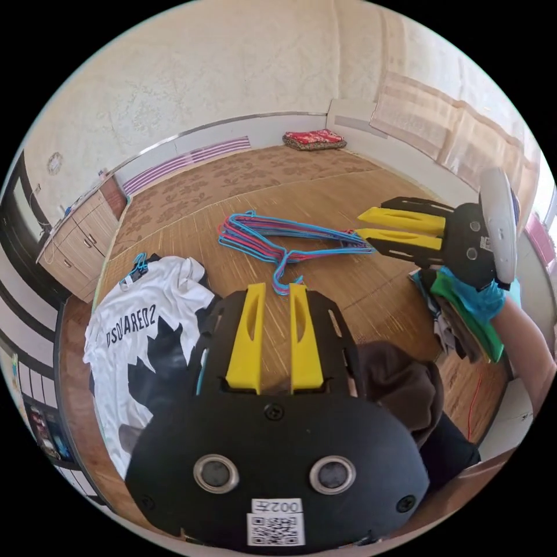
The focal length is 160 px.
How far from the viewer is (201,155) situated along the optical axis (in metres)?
1.280

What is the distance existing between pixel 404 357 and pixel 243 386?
0.467 metres

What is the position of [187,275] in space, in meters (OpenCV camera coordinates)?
(-0.302, -0.024, 0.478)

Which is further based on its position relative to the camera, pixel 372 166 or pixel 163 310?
pixel 372 166

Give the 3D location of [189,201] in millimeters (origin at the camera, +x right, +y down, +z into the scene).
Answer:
(-597, -536, 894)

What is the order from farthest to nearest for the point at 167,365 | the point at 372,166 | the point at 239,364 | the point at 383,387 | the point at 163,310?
the point at 372,166 → the point at 163,310 → the point at 167,365 → the point at 383,387 → the point at 239,364

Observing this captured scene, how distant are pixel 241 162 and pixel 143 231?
3.409 feet

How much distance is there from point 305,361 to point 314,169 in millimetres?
1377

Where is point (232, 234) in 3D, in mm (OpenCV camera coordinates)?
(-180, -184, 584)

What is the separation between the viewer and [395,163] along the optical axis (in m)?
1.117

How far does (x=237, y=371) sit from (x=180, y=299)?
0.466 metres

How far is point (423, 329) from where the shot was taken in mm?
402

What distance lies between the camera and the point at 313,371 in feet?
0.212

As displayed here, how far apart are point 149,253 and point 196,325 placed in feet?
1.842

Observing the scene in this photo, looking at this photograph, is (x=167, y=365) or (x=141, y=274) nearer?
(x=167, y=365)

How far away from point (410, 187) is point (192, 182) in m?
1.808

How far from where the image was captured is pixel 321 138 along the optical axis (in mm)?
1357

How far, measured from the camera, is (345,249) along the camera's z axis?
18.77 inches

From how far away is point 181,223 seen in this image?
754 mm

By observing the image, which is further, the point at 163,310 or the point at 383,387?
the point at 163,310

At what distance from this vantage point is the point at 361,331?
41.9 cm

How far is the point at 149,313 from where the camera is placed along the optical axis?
0.430 metres

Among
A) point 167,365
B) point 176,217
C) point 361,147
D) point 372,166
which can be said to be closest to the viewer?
point 167,365
